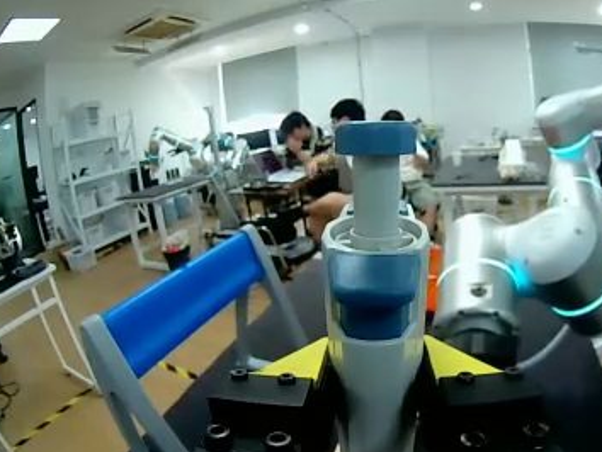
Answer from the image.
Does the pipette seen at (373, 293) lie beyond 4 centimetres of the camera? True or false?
True
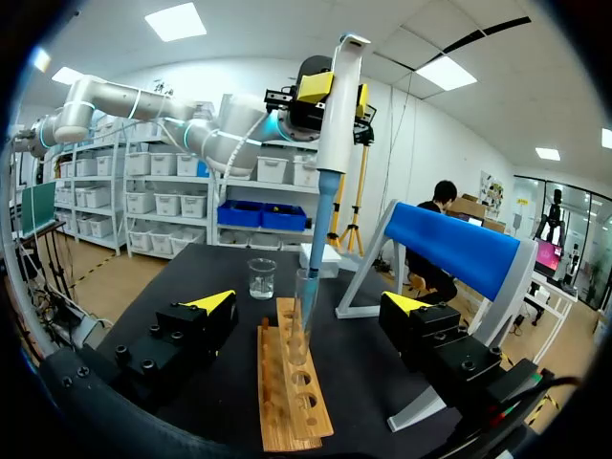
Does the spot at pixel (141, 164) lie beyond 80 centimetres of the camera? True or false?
True
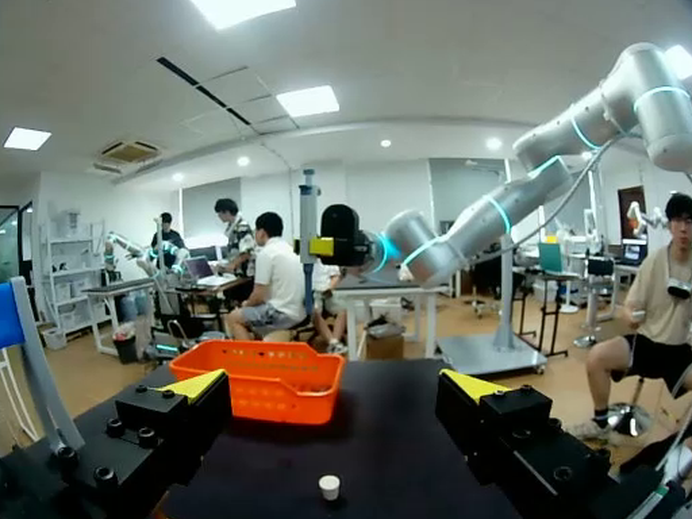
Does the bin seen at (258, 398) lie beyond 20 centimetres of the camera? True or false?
True
